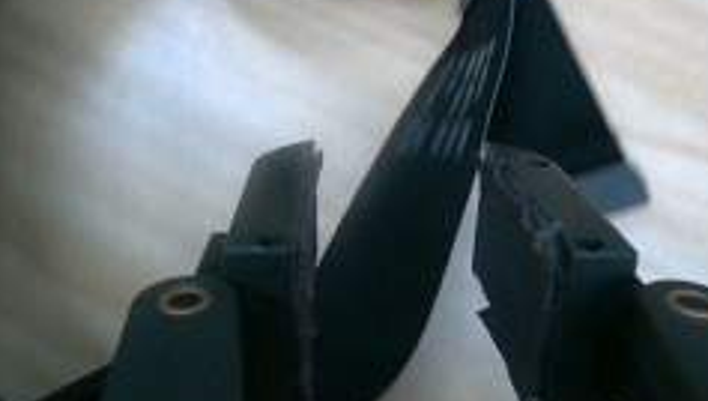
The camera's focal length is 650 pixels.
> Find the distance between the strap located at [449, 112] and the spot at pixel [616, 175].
3.9cm
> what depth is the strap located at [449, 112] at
15.0cm
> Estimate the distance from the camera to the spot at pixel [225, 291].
7.2cm
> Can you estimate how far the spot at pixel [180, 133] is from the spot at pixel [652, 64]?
13.2cm
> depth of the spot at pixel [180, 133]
15.8cm
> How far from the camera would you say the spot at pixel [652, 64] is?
18.4cm
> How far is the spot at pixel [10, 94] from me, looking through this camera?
15.5cm
